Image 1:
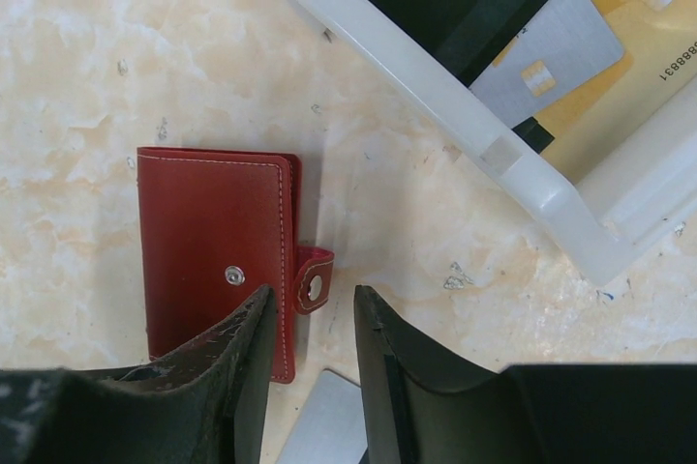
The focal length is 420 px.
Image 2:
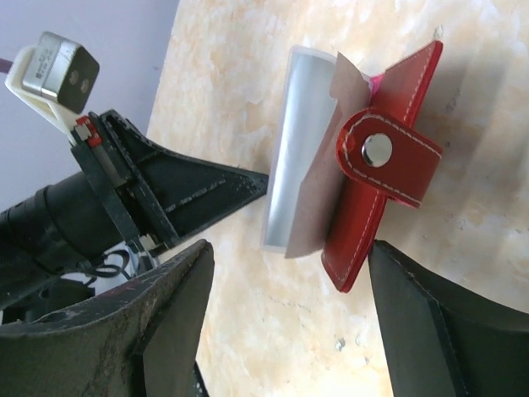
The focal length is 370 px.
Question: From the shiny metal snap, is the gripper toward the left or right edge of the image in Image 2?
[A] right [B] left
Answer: [B] left

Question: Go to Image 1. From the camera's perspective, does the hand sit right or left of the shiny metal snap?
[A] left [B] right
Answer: [B] right

